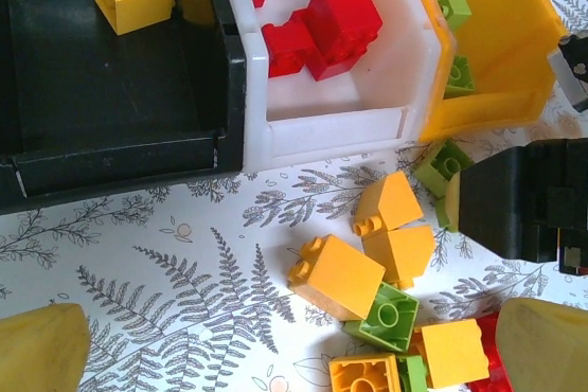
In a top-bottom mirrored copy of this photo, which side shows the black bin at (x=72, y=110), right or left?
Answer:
Left
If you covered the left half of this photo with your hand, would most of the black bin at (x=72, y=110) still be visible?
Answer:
No
